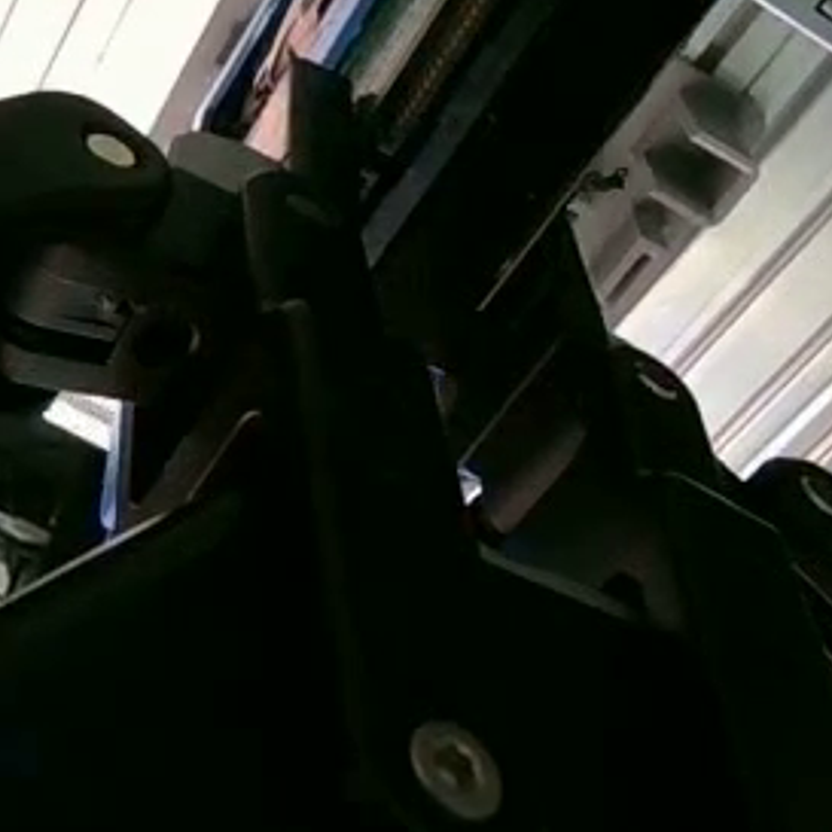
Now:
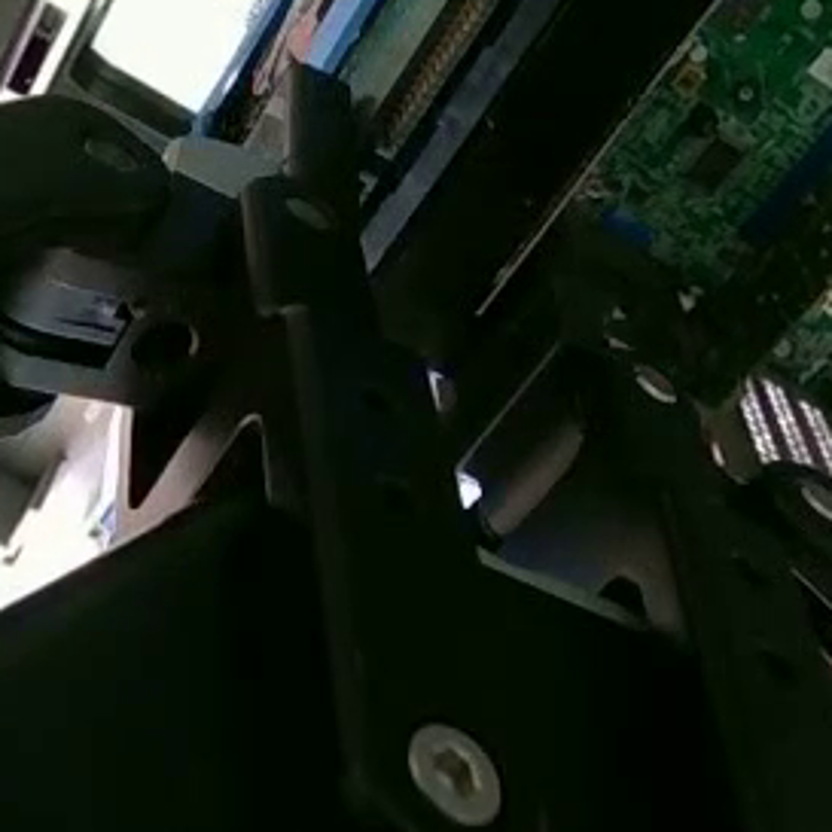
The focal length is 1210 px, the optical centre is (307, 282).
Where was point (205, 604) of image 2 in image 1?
on the gripper
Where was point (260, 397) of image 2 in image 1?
on the gripper
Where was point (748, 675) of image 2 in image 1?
on the gripper
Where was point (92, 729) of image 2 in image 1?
on the gripper
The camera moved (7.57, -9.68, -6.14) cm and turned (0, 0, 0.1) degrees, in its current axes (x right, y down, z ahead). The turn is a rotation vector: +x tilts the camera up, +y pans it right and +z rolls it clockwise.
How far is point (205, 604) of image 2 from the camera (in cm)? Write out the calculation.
Match in image 1: it moves with the camera, so can't triangulate
Depth by eye ≈ 7.7 cm
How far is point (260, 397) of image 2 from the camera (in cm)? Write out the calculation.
Match in image 1: it moves with the camera, so can't triangulate
Depth by eye ≈ 9.4 cm
